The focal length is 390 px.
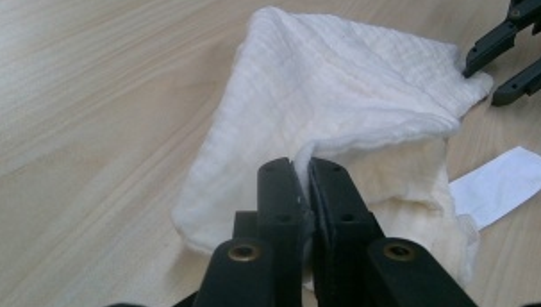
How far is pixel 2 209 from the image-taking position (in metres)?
0.151

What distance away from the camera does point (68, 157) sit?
0.566 ft

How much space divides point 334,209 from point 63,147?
0.145m

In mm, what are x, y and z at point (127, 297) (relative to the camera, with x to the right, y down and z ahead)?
(-54, 54, 142)

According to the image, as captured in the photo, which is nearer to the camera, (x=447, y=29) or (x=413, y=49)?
(x=413, y=49)

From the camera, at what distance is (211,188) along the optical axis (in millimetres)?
151

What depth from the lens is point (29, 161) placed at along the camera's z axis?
167mm

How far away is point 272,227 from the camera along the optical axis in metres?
0.077

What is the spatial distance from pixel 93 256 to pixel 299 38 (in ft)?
0.485

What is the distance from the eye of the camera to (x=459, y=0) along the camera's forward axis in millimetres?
372

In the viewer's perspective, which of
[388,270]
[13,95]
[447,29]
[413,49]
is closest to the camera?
[388,270]

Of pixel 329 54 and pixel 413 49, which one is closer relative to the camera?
pixel 329 54

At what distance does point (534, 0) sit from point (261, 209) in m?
0.293

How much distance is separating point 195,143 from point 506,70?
261mm

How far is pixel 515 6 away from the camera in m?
0.284

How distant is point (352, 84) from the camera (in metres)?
0.202

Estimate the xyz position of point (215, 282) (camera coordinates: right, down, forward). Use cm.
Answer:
(-0.9, 2.1, 6.2)

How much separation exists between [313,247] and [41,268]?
0.112m

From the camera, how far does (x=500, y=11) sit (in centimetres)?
37.8

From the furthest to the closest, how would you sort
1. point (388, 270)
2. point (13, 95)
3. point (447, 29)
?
1. point (447, 29)
2. point (13, 95)
3. point (388, 270)

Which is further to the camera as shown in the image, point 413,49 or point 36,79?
point 413,49

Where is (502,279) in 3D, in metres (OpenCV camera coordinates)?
(0.112, 0.061, 0.186)
